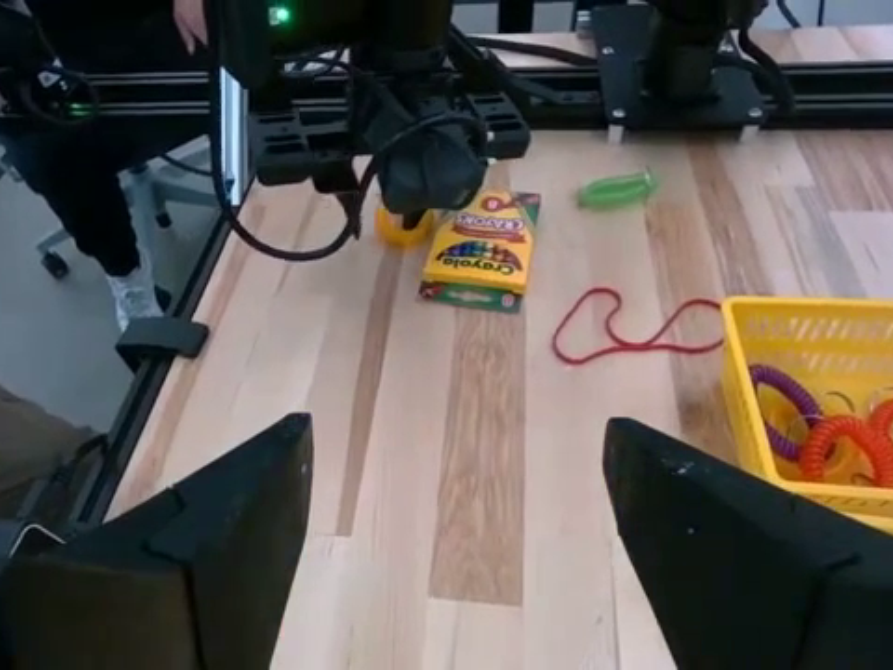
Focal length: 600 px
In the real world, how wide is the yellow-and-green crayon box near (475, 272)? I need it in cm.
around 6.9cm
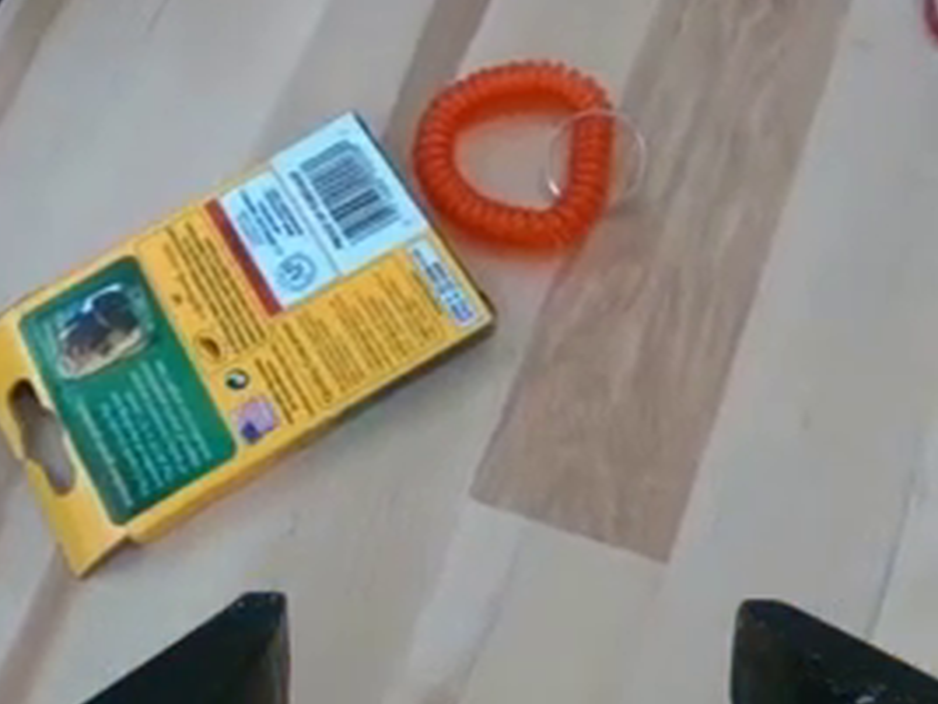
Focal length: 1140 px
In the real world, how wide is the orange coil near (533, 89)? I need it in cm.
around 4.8cm
